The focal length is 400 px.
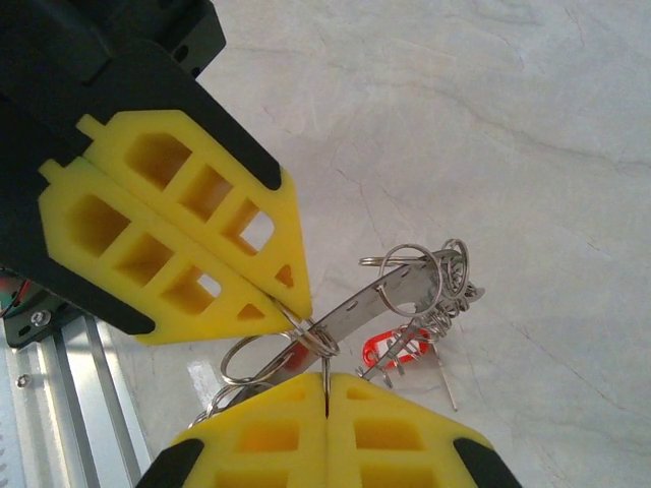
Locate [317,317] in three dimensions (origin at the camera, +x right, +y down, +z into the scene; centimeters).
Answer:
(-0.2, 5.2, 29.0)

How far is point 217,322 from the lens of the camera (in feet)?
0.301

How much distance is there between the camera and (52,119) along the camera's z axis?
0.233 feet

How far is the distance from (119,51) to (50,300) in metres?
0.333

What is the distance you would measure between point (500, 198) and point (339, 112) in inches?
6.46

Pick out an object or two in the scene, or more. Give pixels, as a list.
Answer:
- keyring (399, 288)
- keys (399, 349)

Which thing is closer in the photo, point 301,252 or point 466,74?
point 301,252

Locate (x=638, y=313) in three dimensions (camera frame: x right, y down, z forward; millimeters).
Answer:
(199, 43, 248)

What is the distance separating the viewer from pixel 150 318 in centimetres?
8.6

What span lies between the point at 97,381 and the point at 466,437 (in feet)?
1.042

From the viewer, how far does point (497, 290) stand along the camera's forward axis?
0.272 meters

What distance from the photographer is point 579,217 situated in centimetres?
28.2

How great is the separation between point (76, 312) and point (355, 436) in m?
0.334

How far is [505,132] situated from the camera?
324 millimetres

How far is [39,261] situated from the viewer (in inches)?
3.02

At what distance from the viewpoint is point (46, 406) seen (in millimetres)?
303

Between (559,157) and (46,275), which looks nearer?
(46,275)

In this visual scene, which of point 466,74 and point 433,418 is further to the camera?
point 466,74
